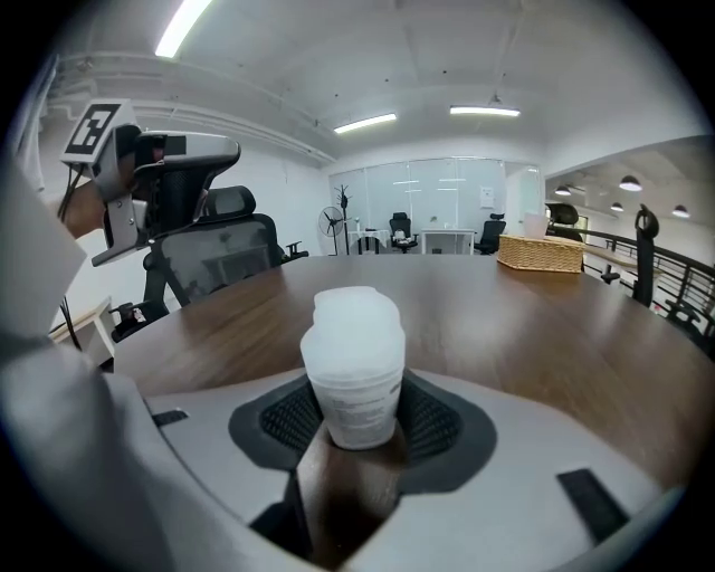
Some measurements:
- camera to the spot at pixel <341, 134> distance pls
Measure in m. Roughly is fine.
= 3.4
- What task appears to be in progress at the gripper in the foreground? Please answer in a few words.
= Gripping a white container
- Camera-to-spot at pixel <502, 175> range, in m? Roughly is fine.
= 2.6
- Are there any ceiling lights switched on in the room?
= Yes, several ceiling lights are switched on.
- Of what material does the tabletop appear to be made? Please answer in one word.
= Wood
